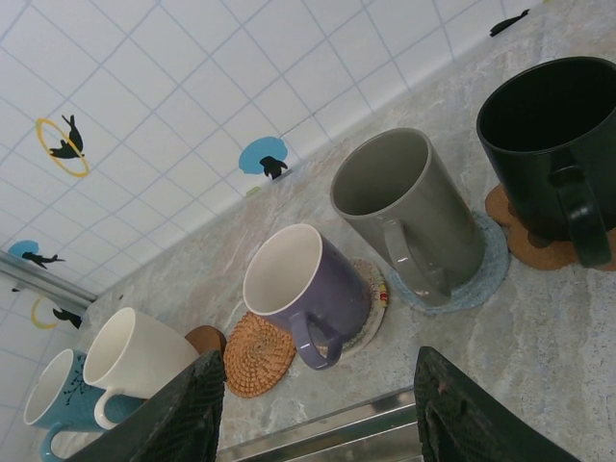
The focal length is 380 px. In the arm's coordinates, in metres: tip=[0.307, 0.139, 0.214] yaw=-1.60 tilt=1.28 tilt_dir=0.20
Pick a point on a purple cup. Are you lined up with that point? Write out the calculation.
Purple cup: pixel (320, 297)
Where the gripper would land if lowered straight down: below the picture
Error right in the picture ≈ -0.094 m
Error up in the picture ≈ 0.121 m
Picture right, in the arm's axes = (cos(yaw), sin(yaw)) = (cos(-1.60), sin(-1.60)) = (-0.029, -1.000)
Picture up, in the arm's axes = (-sin(yaw), cos(yaw)) = (1.000, -0.029)
Move = error right × picture right + error up × picture up = -0.094 × (-0.029, -1.000) + 0.121 × (1.000, -0.029) = (0.124, 0.090) m
Target = tip + move = (0.307, 0.139) + (0.124, 0.090) = (0.431, 0.229) m
Length of the move = √(0.124² + 0.090²) = 0.153 m
Lined up (within 0.02 m)? 0.153 ≥ 0.02, so no
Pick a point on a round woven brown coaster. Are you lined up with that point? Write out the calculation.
Round woven brown coaster: pixel (260, 353)
Where the gripper would land if lowered straight down: below the picture
Error right in the picture ≈ -0.225 m
Error up in the picture ≈ 0.137 m
Picture right, in the arm's axes = (cos(yaw), sin(yaw)) = (cos(-1.60), sin(-1.60)) = (-0.029, -1.000)
Picture up, in the arm's axes = (-sin(yaw), cos(yaw)) = (1.000, -0.029)
Move = error right × picture right + error up × picture up = -0.225 × (-0.029, -1.000) + 0.137 × (1.000, -0.029) = (0.144, 0.221) m
Target = tip + move = (0.307, 0.139) + (0.144, 0.221) = (0.451, 0.360) m
Length of the move = √(0.144² + 0.221²) = 0.264 m
Lined up (within 0.02 m)? 0.264 ≥ 0.02, so no
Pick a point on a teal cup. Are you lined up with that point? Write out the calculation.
Teal cup: pixel (61, 403)
Where the gripper would land if lowered straight down: below the picture
Error right in the picture ≈ -0.408 m
Error up in the picture ≈ 0.092 m
Picture right, in the arm's axes = (cos(yaw), sin(yaw)) = (cos(-1.60), sin(-1.60)) = (-0.029, -1.000)
Picture up, in the arm's axes = (-sin(yaw), cos(yaw)) = (1.000, -0.029)
Move = error right × picture right + error up × picture up = -0.408 × (-0.029, -1.000) + 0.092 × (1.000, -0.029) = (0.104, 0.405) m
Target = tip + move = (0.307, 0.139) + (0.104, 0.405) = (0.411, 0.544) m
Length of the move = √(0.104² + 0.405²) = 0.418 m
Lined up (within 0.02 m)? 0.418 ≥ 0.02, so no
